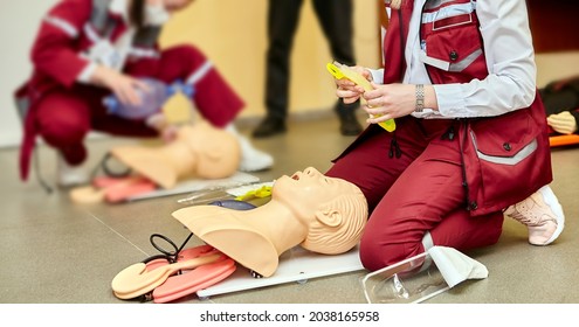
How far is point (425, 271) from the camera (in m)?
3.044
